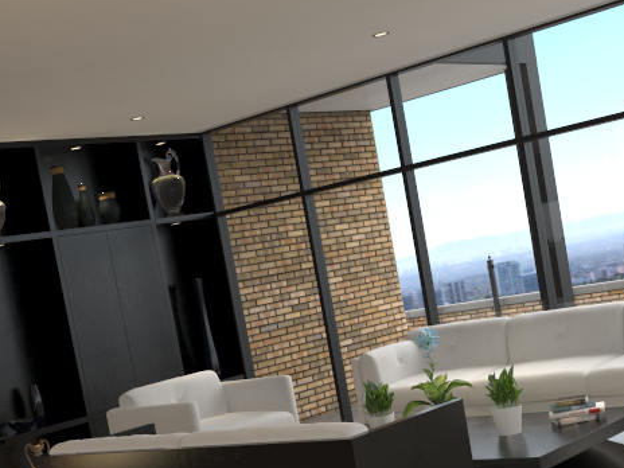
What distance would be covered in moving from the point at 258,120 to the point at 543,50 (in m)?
2.58

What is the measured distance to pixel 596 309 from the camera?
7864 millimetres

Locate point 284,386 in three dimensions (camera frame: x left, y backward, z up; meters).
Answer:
(0.18, -7.98, -1.03)

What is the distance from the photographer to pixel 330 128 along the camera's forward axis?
31.2ft

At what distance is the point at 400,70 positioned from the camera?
900cm

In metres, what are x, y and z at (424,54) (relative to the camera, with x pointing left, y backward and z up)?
(-0.77, -8.56, 1.23)

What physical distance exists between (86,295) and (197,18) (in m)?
3.55

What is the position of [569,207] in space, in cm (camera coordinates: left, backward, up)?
(-175, -831, 16)

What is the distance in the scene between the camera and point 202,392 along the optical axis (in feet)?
26.7

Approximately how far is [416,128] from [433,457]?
4444 mm

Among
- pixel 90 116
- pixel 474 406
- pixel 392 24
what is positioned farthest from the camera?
pixel 90 116

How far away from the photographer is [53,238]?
8884 millimetres

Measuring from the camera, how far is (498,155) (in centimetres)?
861

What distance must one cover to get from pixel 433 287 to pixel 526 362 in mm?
1173

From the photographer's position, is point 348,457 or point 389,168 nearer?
point 348,457

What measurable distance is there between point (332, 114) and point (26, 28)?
4.20 metres

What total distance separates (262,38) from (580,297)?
2.98 metres

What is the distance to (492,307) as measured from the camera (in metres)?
8.73

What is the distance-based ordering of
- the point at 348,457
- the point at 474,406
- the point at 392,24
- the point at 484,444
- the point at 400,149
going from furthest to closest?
the point at 400,149, the point at 474,406, the point at 392,24, the point at 484,444, the point at 348,457

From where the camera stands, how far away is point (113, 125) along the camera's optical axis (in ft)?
29.4

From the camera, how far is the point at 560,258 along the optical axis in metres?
8.38

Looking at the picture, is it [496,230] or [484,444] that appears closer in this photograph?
[484,444]
